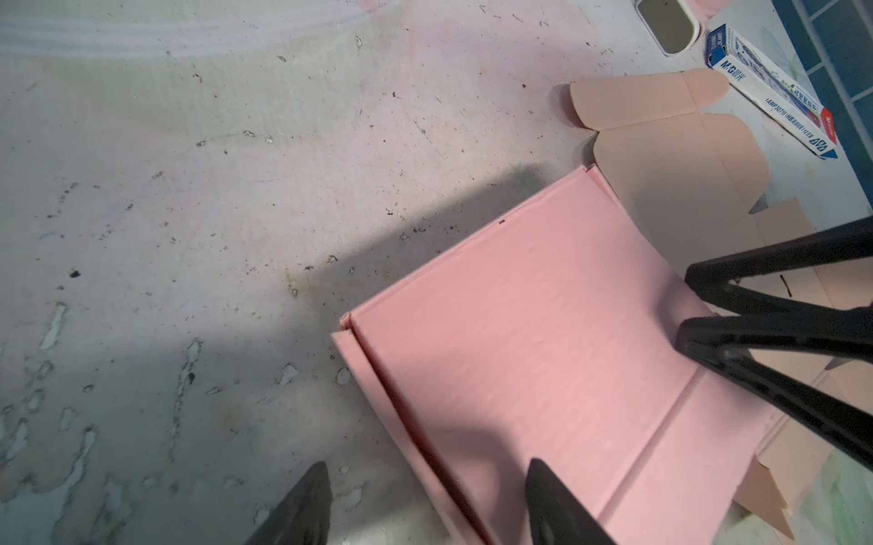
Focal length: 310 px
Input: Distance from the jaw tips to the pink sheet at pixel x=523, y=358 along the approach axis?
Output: 0.03 metres.
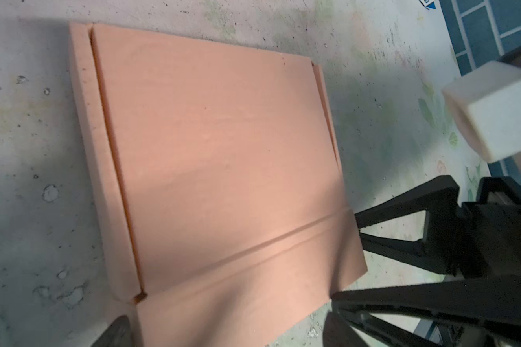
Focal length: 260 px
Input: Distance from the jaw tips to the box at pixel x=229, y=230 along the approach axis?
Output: 0.04 metres.
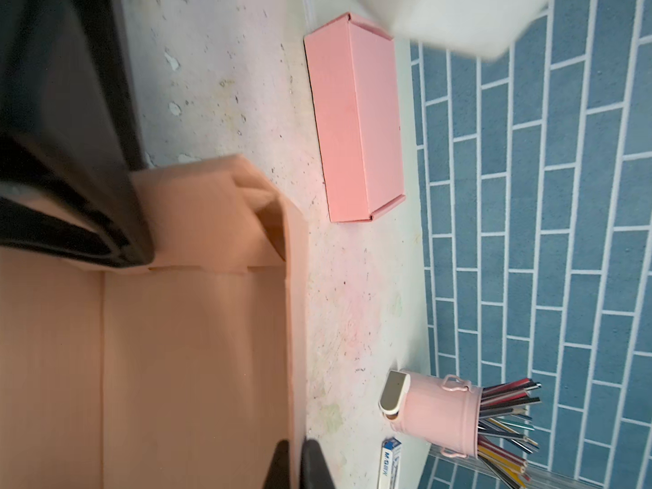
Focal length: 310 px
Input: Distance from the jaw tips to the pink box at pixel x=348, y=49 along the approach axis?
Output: 0.24 metres.
